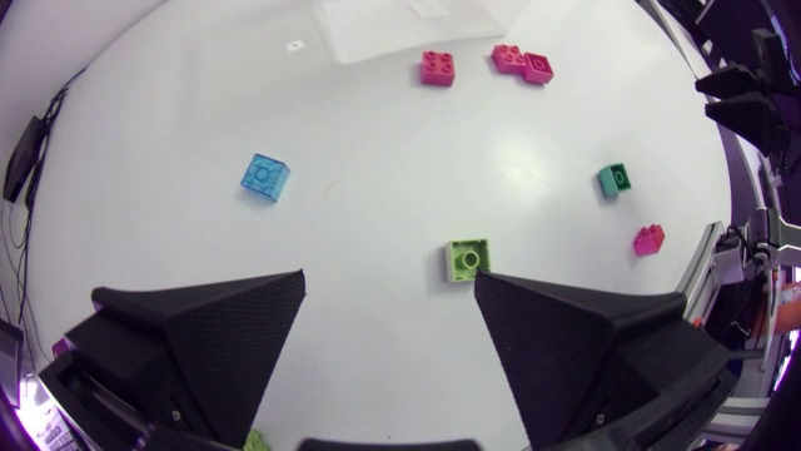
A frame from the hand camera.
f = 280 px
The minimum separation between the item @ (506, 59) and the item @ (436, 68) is 59 mm.
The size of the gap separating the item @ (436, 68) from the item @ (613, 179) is 191 mm.
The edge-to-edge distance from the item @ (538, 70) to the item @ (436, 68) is 91 mm.
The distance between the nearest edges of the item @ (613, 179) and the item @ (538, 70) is 120 mm.
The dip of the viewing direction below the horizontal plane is 78°.
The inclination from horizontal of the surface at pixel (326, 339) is 0°.
